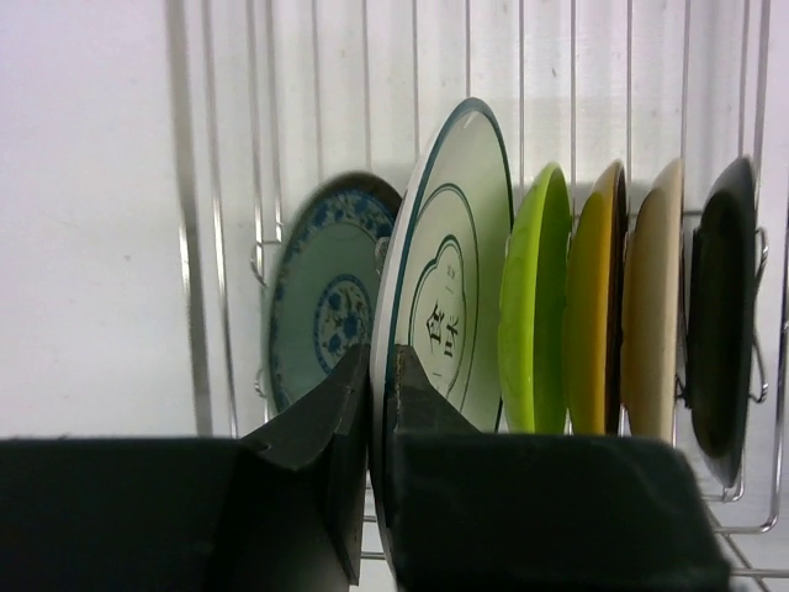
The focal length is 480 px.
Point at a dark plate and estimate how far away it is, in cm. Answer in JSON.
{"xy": [724, 239], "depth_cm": 18.4}
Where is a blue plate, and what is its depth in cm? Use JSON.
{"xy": [322, 296], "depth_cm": 22.8}
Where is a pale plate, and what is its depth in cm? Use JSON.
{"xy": [437, 307], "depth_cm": 19.4}
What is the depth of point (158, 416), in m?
0.347
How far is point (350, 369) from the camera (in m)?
0.118
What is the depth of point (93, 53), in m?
0.323
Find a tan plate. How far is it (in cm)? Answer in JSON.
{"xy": [650, 311], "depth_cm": 16.9}
